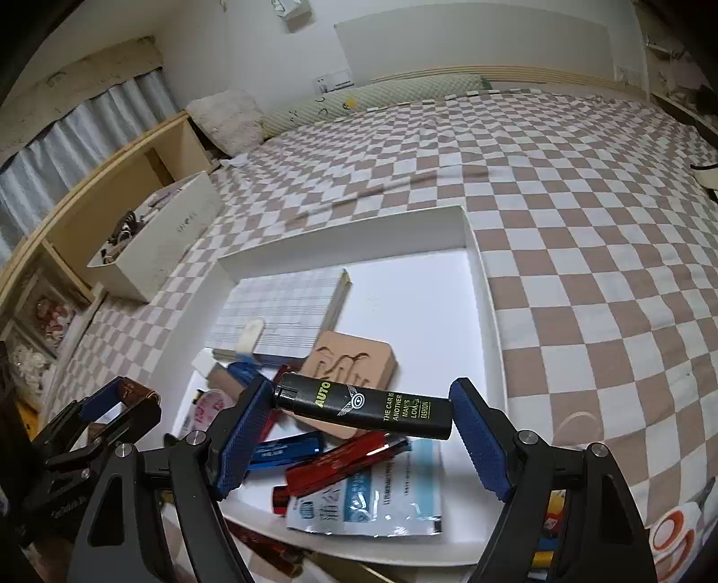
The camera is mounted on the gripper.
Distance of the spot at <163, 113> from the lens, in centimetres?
82.7 cm
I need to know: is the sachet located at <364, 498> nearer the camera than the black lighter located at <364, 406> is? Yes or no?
No
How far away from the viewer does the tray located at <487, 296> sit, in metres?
0.170 m
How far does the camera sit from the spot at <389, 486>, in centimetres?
13.1 cm
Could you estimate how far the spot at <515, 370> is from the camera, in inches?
6.8 in
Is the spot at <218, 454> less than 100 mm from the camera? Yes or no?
Yes
